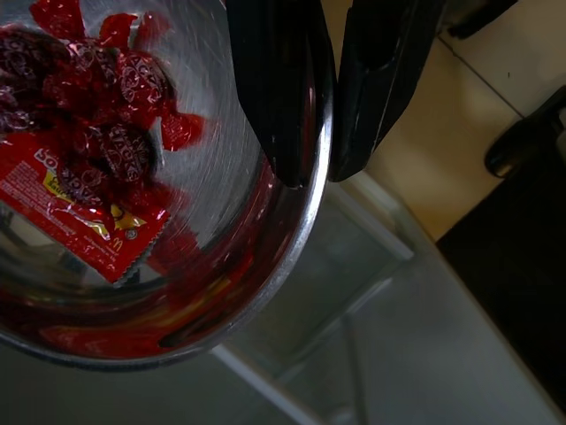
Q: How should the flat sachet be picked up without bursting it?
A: Pinch it lightly by a sealed edge and avoid squeezing the middle.
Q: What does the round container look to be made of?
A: Shiny metal, likely stainless steel
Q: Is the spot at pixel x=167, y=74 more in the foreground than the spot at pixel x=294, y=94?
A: no
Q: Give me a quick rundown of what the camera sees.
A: A shiny metal bowl holds several red-wrapped sweets and a flat red sachet, with black gripper jaws at its rim. Below and beside it are blurry grey surfaces, a patch of tan tiled floor and some dark objects at the right.
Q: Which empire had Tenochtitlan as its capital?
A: The Aztec Empire
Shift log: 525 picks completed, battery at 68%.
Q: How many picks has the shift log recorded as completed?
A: The log shows 525 picks completed.
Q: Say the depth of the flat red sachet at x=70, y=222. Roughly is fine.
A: approx. 6 in
